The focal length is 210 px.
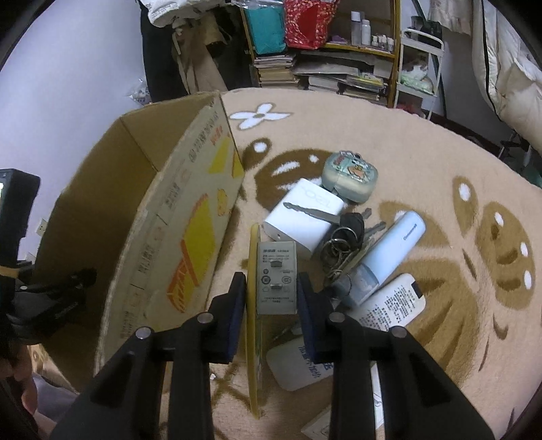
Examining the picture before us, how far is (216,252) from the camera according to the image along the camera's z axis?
19.2 cm

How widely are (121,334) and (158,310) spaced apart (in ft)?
0.109

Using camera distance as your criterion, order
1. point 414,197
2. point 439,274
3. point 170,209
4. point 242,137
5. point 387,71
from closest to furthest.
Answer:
1. point 170,209
2. point 439,274
3. point 414,197
4. point 242,137
5. point 387,71

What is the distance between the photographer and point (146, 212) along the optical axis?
0.095 m

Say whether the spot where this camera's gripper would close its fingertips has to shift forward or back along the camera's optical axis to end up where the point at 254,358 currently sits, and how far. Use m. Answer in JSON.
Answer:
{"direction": "back", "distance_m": 0.027}

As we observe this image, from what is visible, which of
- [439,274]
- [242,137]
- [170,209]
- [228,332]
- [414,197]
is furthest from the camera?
[242,137]

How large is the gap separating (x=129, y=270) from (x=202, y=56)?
1.111m

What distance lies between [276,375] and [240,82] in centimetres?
124.8

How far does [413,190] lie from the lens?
20.7 cm

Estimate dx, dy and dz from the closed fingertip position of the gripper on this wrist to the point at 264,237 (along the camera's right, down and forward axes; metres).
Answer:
(-0.008, -0.024, 0.077)

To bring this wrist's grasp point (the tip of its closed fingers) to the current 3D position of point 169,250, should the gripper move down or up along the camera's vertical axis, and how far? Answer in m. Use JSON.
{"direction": "up", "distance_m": 0.020}

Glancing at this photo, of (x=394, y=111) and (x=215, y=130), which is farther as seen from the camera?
(x=394, y=111)

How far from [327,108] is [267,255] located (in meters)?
0.314

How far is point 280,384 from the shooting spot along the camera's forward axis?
13.3 cm

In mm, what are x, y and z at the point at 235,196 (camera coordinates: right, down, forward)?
(-39, -31, 223)

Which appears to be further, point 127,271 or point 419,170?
point 419,170

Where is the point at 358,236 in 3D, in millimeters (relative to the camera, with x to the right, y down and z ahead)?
(75, 10, 168)

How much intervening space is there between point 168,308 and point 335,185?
0.180 meters

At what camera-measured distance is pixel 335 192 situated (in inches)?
8.10

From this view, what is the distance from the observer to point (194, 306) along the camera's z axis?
0.155m

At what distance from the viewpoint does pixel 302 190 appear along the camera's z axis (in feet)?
0.655

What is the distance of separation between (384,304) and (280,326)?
0.089 meters

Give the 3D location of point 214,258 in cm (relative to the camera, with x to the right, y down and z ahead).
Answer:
(-5.3, 3.2, 19.0)

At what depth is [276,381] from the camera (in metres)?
0.136

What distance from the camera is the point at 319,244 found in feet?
0.594

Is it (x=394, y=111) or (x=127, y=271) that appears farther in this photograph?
(x=394, y=111)

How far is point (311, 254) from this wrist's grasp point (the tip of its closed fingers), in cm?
5.8
